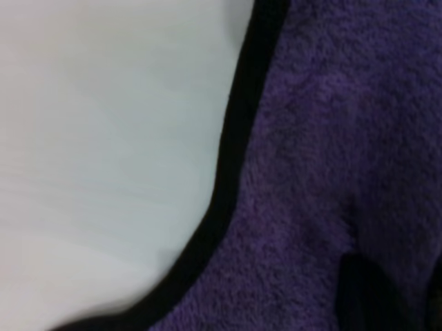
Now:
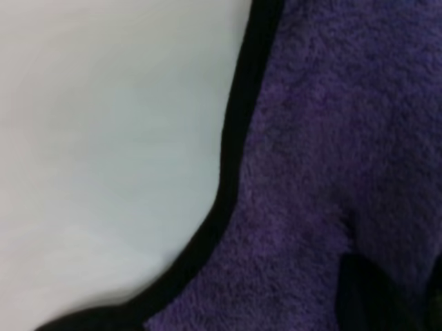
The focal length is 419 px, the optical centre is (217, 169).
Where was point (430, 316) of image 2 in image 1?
on the gripper
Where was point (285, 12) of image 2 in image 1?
moved
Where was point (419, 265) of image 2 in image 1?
on the gripper
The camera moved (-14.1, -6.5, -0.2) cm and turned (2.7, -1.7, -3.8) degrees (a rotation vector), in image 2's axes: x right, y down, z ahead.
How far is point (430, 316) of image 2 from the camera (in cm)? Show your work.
In image 1: it moves with the camera, so can't triangulate
Depth by eye ≈ 10.8 cm
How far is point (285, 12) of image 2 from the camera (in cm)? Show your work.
In image 1: it moved, so can't triangulate
Depth by eye ≈ 12.1 cm
